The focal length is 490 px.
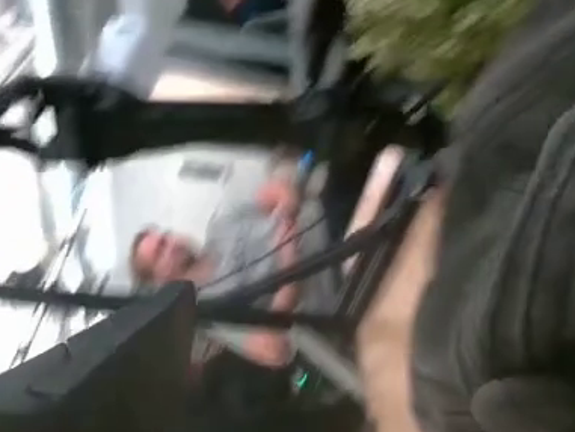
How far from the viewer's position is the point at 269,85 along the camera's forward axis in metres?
5.276

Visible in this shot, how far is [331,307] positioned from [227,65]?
4.775 m

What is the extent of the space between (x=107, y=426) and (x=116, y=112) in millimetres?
424

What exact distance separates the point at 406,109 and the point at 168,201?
15.011 ft

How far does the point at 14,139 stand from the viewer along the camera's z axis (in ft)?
1.482

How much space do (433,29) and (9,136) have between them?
380 millimetres

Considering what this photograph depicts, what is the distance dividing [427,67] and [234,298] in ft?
1.626

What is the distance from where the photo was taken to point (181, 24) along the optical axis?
504.7cm

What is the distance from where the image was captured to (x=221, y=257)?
1.802m

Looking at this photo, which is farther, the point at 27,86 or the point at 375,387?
the point at 375,387

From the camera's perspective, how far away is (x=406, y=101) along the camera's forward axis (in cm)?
54.0

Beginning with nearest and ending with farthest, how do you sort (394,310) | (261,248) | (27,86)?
(27,86) → (394,310) → (261,248)

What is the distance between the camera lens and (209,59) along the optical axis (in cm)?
516.5

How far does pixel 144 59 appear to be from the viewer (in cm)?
517.0

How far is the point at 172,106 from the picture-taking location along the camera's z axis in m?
0.477

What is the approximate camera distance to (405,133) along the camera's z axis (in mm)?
548

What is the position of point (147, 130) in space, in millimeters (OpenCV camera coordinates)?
(-135, -83, 475)

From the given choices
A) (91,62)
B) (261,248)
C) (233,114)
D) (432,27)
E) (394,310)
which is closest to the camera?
(432,27)

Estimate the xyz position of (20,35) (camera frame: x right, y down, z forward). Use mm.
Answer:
(-2344, -1585, 4321)

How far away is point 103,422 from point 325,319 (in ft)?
2.350

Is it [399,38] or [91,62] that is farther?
[91,62]

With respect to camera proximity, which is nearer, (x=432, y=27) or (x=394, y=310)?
(x=432, y=27)

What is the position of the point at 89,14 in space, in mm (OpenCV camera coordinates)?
(-1948, -1989, 4842)
